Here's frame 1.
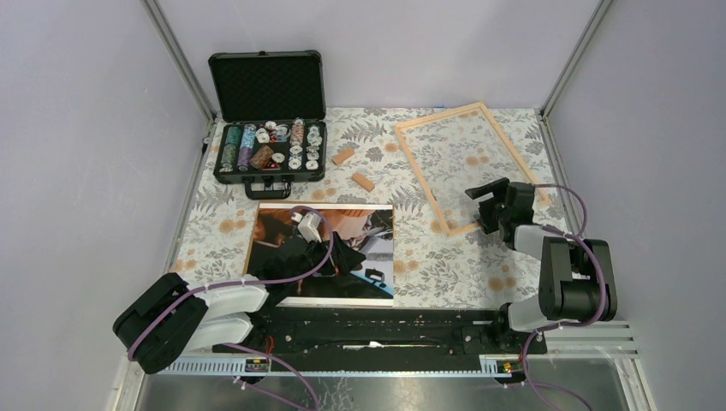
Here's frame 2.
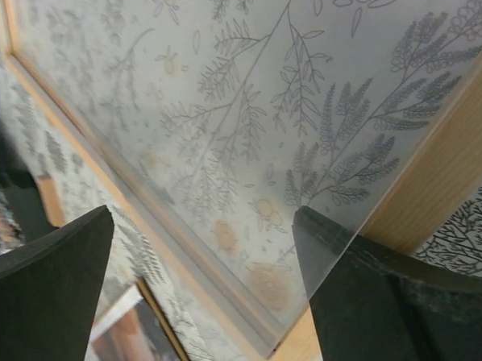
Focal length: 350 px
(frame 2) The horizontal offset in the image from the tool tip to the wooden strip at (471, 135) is 7cm to the right.
